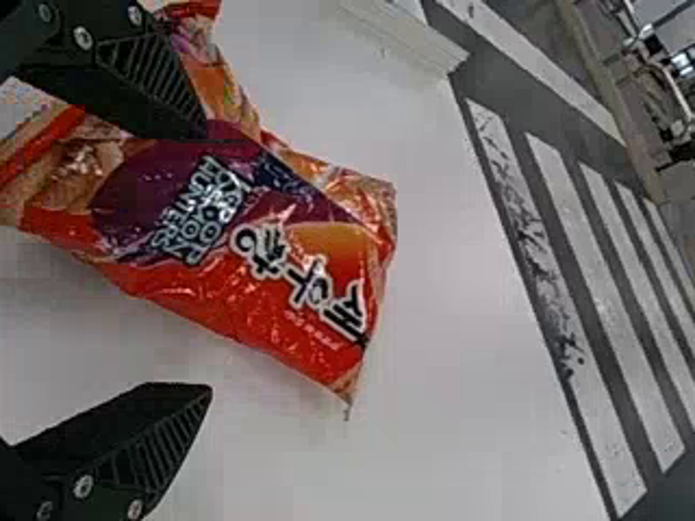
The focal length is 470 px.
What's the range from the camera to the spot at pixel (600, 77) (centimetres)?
Its depth is about 595.4 cm.

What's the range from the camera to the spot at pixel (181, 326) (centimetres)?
Its depth is about 25.8 cm.

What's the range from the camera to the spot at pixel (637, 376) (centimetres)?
Its depth is about 275.7 cm.

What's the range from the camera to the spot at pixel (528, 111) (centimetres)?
Its depth is about 343.1 cm.

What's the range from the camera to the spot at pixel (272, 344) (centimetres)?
Its depth is about 25.9 cm.

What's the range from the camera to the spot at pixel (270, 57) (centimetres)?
Its depth is about 40.4 cm.

